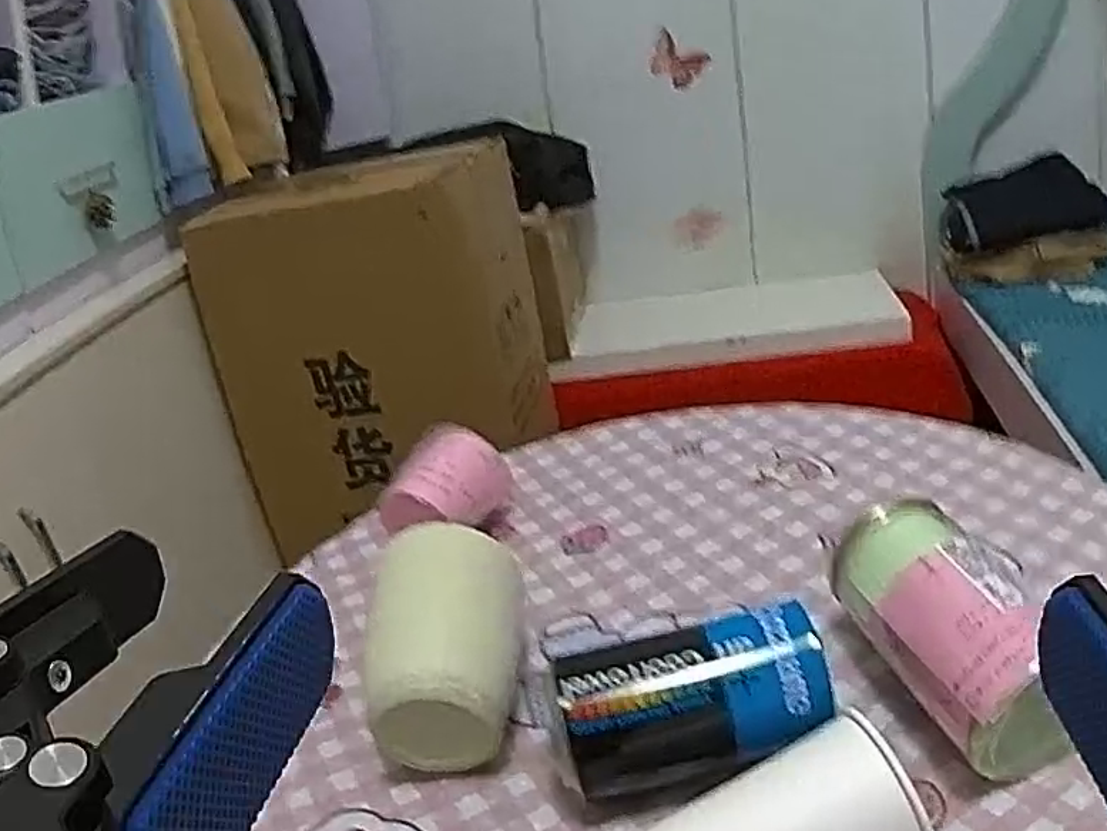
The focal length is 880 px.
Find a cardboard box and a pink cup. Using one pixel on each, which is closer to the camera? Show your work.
Cardboard box: pixel (550, 235), depth ≈ 156.3 cm
Pink cup: pixel (455, 473), depth ≈ 52.4 cm
Compare the depths: 52.4 < 156.3
Closer: pink cup
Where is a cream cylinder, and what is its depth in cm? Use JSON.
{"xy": [448, 602], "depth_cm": 37.5}
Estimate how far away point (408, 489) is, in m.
0.510
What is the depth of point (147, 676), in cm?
94.5
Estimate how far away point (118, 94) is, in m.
1.126
